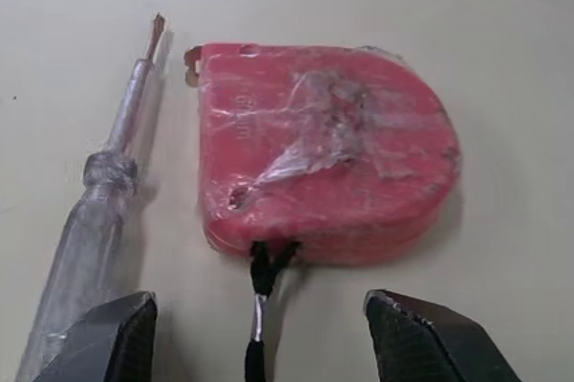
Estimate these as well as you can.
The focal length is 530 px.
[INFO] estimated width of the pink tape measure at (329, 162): 0.06 meters.
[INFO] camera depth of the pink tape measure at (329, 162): 0.11 meters.
